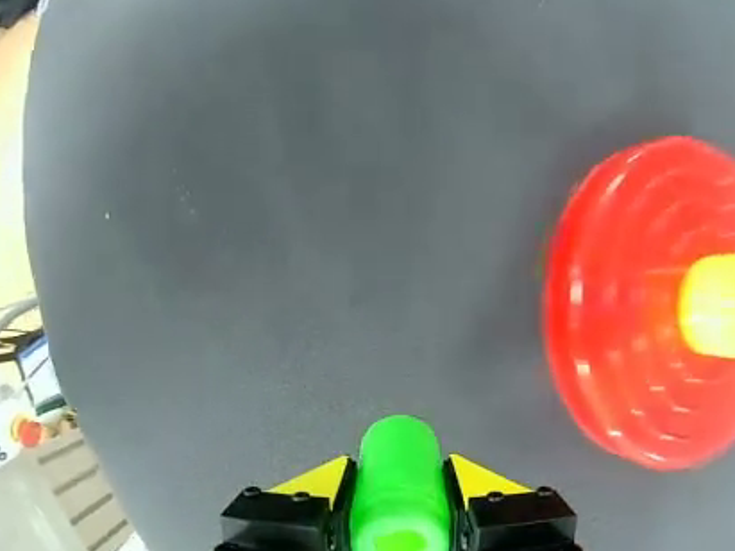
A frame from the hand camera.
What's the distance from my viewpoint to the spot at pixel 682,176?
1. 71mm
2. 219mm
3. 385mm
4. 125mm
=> 4. 125mm
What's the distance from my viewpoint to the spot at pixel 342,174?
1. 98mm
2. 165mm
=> 2. 165mm
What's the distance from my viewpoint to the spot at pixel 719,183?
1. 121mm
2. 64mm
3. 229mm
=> 1. 121mm
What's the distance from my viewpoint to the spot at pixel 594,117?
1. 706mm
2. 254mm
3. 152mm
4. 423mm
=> 3. 152mm
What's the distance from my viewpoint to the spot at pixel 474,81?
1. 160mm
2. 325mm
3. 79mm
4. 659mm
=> 1. 160mm
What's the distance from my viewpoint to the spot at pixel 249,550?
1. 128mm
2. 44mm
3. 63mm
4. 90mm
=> 3. 63mm
